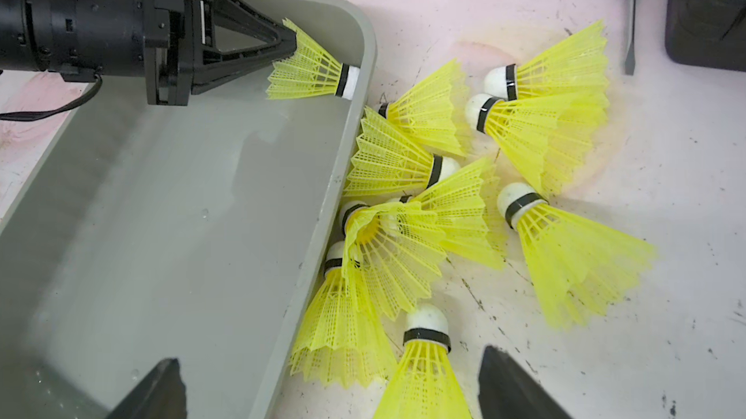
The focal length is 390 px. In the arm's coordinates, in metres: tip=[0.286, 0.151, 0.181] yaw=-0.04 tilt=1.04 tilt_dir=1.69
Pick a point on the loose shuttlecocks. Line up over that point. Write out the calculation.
Loose shuttlecocks: at (542, 131)
Going straight down, the gripper lands at: (391, 397)
Offset right in the picture ≈ 0.101 m
Offset up in the picture ≈ 0.129 m
Picture right, in the arm's axes = (cos(yaw), sin(yaw)) = (cos(-0.04), sin(-0.04)) = (0.999, -0.040)
Picture up, in the arm's axes = (-sin(yaw), cos(yaw)) = (0.040, 0.999)
Move = offset right * picture right + offset up * picture up = 0.101 * (0.999, -0.040) + 0.129 * (0.040, 0.999) = (0.106, 0.125) m
New position = tip + move = (0.286, 0.151) + (0.106, 0.125) = (0.392, 0.276) m
Length of the move = sqrt(0.106^2 + 0.125^2) = 0.164 m
Lined up before moving (within 0.02 m)? 0.164 >= 0.02, so no
